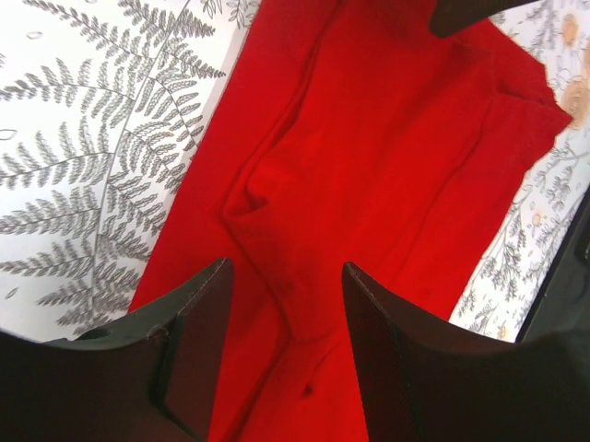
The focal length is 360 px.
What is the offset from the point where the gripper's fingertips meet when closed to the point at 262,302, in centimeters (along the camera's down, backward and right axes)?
(2.2, -3.6, -1.2)

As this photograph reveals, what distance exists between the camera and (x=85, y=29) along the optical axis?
143mm

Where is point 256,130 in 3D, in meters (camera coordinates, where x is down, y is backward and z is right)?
(-0.044, -0.168, -0.014)

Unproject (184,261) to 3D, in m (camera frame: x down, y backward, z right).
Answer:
(0.017, -0.170, -0.048)

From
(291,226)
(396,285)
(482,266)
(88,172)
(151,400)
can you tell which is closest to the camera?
(151,400)

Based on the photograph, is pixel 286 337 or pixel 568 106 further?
pixel 568 106

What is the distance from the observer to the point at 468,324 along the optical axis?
0.898ft

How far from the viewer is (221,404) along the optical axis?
0.613ft

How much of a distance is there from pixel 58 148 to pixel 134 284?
0.066 m

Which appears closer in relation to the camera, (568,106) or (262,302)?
(262,302)

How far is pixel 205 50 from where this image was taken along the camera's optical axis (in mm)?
163

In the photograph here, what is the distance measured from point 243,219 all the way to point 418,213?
0.370ft

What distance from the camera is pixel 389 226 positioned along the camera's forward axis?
7.96 inches

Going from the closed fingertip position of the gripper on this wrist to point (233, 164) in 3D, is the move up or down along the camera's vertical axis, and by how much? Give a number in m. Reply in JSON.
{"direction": "up", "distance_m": 0.046}

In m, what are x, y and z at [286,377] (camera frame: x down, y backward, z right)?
(0.082, -0.193, -0.001)

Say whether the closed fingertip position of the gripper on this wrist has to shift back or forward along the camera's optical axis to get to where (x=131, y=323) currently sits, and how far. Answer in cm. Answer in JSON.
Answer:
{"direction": "back", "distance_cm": 6.8}

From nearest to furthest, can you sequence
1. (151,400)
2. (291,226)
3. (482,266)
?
(151,400) < (291,226) < (482,266)

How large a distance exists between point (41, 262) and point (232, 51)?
126mm

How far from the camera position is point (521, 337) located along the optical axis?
30.6cm

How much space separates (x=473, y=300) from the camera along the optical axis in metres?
0.271

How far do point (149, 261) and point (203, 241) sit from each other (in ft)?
0.084

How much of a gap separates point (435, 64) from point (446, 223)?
101 millimetres

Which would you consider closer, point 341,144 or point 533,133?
point 341,144

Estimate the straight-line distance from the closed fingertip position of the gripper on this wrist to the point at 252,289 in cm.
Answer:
3.9

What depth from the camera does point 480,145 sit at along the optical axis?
0.731 feet

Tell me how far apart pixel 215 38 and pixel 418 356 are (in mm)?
159

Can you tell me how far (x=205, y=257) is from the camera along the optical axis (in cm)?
17.3
